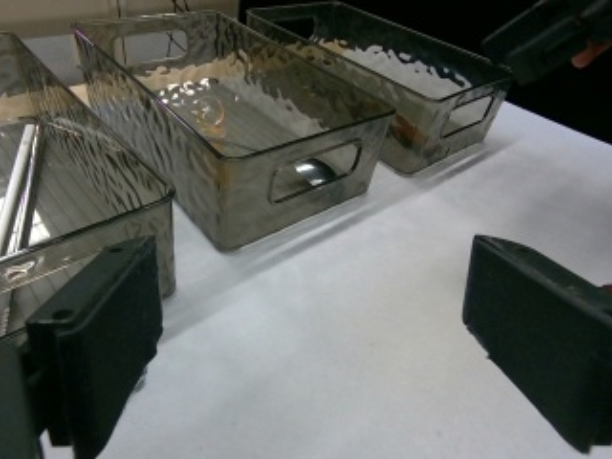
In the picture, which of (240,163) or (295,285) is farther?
(295,285)

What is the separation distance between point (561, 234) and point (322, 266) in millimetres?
219

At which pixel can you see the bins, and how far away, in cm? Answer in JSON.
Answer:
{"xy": [287, 182], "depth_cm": 34.7}

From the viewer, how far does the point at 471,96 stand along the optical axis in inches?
14.78

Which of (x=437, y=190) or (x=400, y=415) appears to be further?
(x=437, y=190)

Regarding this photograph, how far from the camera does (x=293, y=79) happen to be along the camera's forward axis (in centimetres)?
38.9

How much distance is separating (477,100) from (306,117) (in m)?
0.157

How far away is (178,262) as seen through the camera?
0.269 meters

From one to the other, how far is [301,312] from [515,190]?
0.265 meters

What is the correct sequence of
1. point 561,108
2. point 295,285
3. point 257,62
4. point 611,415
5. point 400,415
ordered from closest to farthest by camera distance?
point 611,415 < point 400,415 < point 295,285 < point 257,62 < point 561,108

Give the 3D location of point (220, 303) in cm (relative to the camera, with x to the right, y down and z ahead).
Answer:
(-5.2, 4.5, 25.0)

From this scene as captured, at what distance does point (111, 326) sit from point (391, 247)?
0.859 ft

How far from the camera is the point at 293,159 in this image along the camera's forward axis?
26.4cm

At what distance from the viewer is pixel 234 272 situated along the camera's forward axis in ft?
0.888

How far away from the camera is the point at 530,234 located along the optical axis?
355mm

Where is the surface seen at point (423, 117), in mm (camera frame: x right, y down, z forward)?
(98, -93, 353)

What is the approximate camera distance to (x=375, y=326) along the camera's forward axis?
25.7 centimetres

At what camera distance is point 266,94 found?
428 millimetres
